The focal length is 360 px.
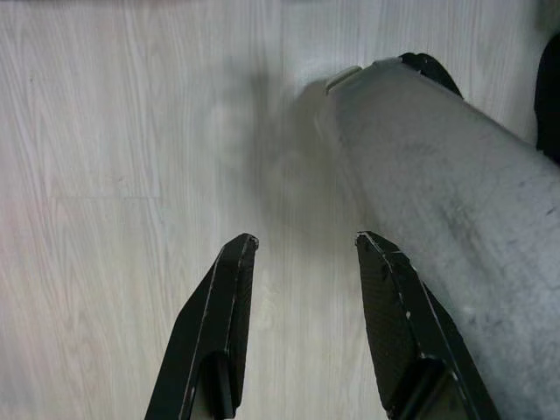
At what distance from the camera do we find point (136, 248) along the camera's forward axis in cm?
62.5

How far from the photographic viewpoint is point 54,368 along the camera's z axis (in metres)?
0.712

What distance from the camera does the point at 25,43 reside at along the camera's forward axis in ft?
1.813

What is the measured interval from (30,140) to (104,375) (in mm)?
465

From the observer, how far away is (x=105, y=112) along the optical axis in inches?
22.32

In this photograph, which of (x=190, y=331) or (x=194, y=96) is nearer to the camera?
(x=190, y=331)

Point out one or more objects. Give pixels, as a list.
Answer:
- grey leg-like form (455, 201)

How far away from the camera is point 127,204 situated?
60.6 cm

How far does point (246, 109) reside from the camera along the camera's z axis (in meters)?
0.545

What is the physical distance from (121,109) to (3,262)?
386 millimetres

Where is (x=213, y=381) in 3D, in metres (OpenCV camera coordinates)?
(-0.014, 0.033, 0.069)

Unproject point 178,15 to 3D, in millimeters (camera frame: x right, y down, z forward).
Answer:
(-153, -284, 520)

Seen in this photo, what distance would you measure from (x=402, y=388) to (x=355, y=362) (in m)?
0.618

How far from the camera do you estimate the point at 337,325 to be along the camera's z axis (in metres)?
0.618

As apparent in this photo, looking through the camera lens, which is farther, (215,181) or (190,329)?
(215,181)

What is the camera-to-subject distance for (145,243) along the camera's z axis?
620mm

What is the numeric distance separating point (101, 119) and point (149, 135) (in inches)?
3.30

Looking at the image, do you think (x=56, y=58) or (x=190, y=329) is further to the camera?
(x=56, y=58)
